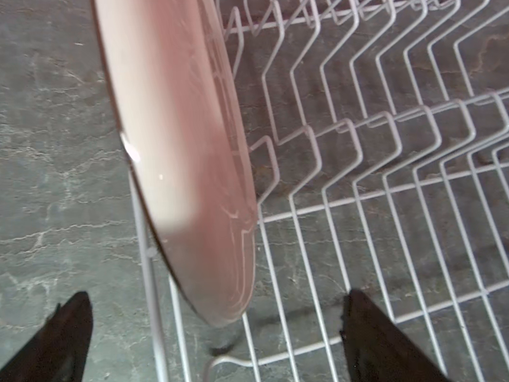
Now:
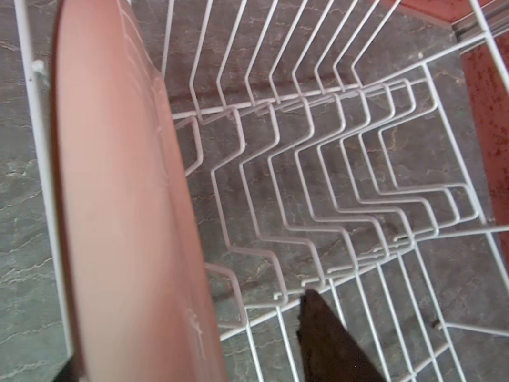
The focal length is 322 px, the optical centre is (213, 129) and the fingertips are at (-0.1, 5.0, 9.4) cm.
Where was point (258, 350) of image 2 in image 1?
[307, 243]
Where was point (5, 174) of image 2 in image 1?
[95, 80]
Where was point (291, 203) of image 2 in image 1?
[346, 116]
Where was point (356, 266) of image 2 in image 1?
[416, 175]
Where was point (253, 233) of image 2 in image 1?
[299, 127]
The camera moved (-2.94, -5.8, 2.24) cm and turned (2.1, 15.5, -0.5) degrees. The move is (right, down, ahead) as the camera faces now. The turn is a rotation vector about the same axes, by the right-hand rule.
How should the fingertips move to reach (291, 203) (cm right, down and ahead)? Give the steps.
Match in image 1: (346, 116)
Lens distortion: small, but non-square pixels can throw off triangulation
Depth by eye: about 28.3 cm
Right of the camera: about 6.9 cm
Down from the camera: about 6.1 cm
From the fingertips = (right, down, depth) - fingertips = (6.9, 6.1, 28.3) - (-0.1, 5.0, 9.4) = (7.0, 1.1, 18.9) cm
Would the fingertips close on that exact spot? no
